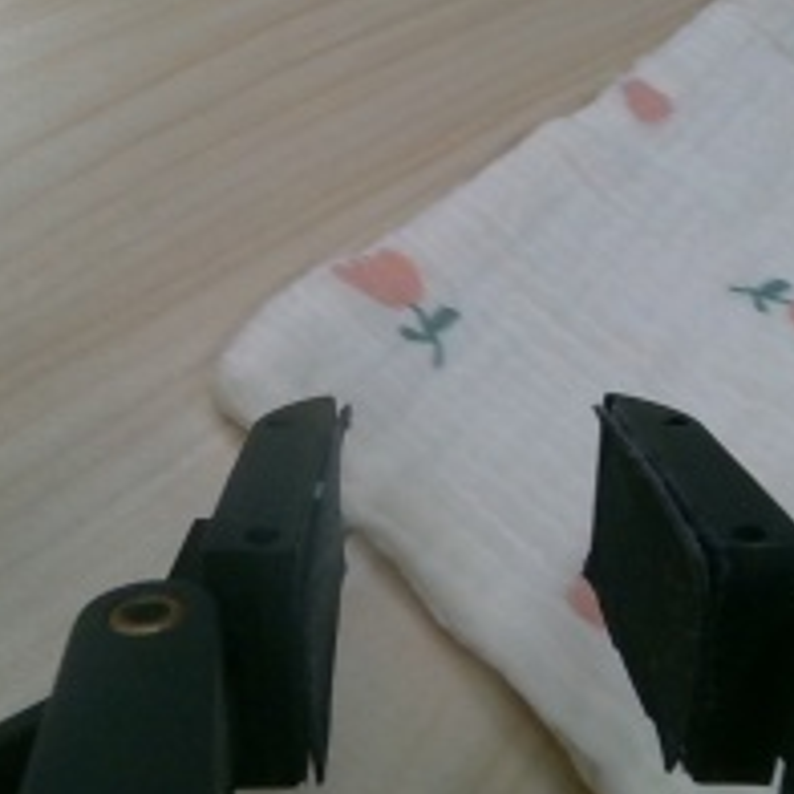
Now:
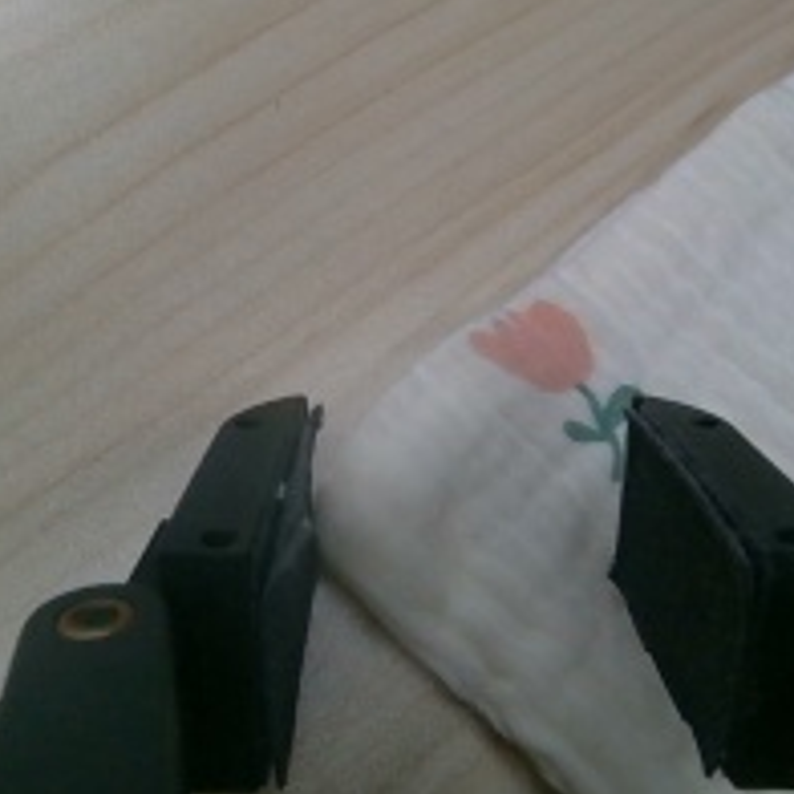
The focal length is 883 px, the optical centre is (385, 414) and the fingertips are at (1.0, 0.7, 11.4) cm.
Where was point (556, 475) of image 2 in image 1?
[393, 361]
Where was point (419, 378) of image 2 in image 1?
[296, 292]
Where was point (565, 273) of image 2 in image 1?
[405, 232]
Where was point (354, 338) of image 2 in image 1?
[251, 270]
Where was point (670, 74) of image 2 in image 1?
[489, 107]
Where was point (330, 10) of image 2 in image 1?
[239, 53]
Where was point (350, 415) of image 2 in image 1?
[244, 313]
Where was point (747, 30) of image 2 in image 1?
[547, 80]
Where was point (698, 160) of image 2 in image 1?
[507, 162]
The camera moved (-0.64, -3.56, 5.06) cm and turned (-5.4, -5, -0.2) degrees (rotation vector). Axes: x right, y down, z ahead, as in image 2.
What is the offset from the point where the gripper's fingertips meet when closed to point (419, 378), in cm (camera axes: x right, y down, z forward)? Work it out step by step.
Match in image 1: (296, 292)
Lens distortion: small
Corrected for the turn = (296, 292) rotated by (5.4, 5, 0.2) degrees = (373, 206)
Parallax in y = 206 - 378 = -172 px
Pixels from centre = 206 - 414 = -208 px
Depth = (focal length · move down - pixels from centre · move ahead) / parallax = (883 · (-3.56) - (-208) · 5.06) / (-172) = (-3143.48 - (-1052.48)) / (-172) = -2091 / (-172) = 12.2 cm
Right of the camera = (x - centre x) · depth / focal length = (419 - 385) · 12.2 / 883 = 0.5 cm
Down from the camera = (y - centre y) · depth / focal length = (378 - 414) · 12.2 / 883 = -0.5 cm
From the fingertips = (right, down, depth) - fingertips = (0.5, -0.5, 12.2) - (1.0, 0.7, 11.4) = (-0.5, -1.2, 0.8) cm
Would closing now pinch that exact spot? maybe
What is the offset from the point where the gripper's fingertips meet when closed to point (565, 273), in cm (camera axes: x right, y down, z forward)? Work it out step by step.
Match in image 1: (405, 232)
Lens distortion: small
Corrected for the turn = (405, 232) rotated by (5.4, 5, 0.2) degrees = (485, 142)
Parallax in y = 142 - 273 = -131 px
Pixels from centre = 142 - 414 = -272 px
Depth = (focal length · move down - pixels from centre · move ahead) / parallax = (883 · (-3.56) - (-272) · 5.06) / (-131) = (-3143.48 - (-1376.32)) / (-131) = -1767.16 / (-131) = 13.5 cm
Right of the camera = (x - centre x) · depth / focal length = (565 - 385) · 13.5 / 883 = 2.8 cm
Down from the camera = (y - centre y) · depth / focal length = (273 - 414) · 13.5 / 883 = -2.2 cm
From the fingertips = (right, down, depth) - fingertips = (2.8, -2.2, 13.5) - (1.0, 0.7, 11.4) = (1.8, -2.9, 2.1) cm
Would closing now pinch that exact spot? no
